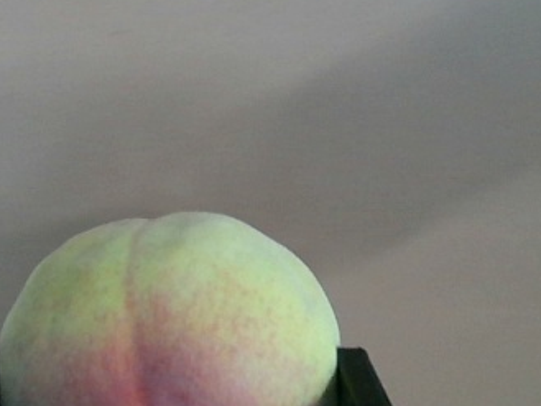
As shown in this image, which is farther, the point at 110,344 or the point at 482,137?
the point at 482,137

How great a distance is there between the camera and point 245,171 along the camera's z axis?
0.813 feet

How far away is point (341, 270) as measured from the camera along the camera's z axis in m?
0.264

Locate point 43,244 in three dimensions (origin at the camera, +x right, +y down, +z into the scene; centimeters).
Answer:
(-8.9, 1.6, 24.7)

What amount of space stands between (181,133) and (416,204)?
0.097 meters

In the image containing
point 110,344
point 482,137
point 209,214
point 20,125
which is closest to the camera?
point 110,344

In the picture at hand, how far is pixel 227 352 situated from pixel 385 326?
15.7 cm

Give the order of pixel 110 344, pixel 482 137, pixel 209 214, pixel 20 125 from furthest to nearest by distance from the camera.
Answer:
pixel 482 137 > pixel 20 125 > pixel 209 214 > pixel 110 344

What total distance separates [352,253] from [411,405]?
74mm

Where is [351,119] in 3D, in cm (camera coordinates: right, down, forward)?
(3.1, -3.3, 24.7)

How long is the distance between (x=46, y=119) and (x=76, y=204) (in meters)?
0.035

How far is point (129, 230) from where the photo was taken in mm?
151

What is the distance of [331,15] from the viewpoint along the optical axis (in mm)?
234

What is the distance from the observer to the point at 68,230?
246 mm

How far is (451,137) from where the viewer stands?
0.832ft

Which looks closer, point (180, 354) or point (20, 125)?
point (180, 354)

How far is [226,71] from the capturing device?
23.6 cm

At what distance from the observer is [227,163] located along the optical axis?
0.246 metres

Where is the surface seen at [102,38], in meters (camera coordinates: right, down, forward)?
(-0.062, -0.061, 0.226)

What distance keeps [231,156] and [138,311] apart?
12.4 cm

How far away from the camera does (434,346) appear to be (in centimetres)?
27.9

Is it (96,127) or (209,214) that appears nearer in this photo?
(209,214)

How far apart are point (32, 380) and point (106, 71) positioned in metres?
0.134
